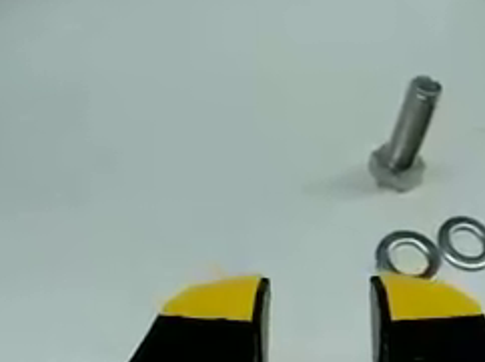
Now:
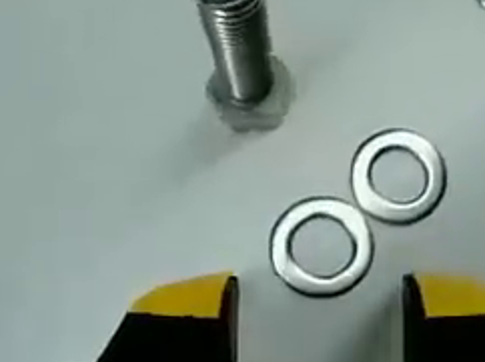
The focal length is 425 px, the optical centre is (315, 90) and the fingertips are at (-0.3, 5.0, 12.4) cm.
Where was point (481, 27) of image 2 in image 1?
out of view
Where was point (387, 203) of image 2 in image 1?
[456, 254]
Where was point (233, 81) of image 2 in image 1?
[399, 146]
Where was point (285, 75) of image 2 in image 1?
[421, 166]
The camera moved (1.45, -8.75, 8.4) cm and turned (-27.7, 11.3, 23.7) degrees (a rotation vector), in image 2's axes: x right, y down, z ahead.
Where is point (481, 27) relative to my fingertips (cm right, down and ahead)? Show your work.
Match in image 1: out of view, so can't triangulate
Depth: about 18.7 cm
Right of the camera: about 7.8 cm
Down from the camera: about -3.0 cm
Offset = (right, down, depth) - fingertips = (7.8, -3.0, 18.7) - (-0.3, 5.0, 12.4) = (8.1, -8.0, 6.3) cm
Is that point where the fingertips would close? no
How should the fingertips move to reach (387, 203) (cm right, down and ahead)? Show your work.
Match in image 1: (456, 254)
Lens distortion: large, but it mostly cancels out here
With the camera's turn undone = (456, 254) rotated by (27.7, -11.3, -23.7) degrees = (373, -4)
Disparity in y = -4 - 203 = -207 px
Pixels from centre = -4 - 90 = -94 px
Depth = (focal length * move down - pixels from centre * move ahead) / disparity = (425 * (-8.75) - (-94) * 8.4) / (-207) = (-3718.75 - (-789.6)) / (-207) = -2929.15 / (-207) = 14.2 cm
Right of the camera: about 2.5 cm
Down from the camera: about 3.9 cm
Offset = (right, down, depth) - fingertips = (2.5, 3.9, 14.2) - (-0.3, 5.0, 12.4) = (2.8, -1.1, 1.8) cm
Is that point where the fingertips would close? no
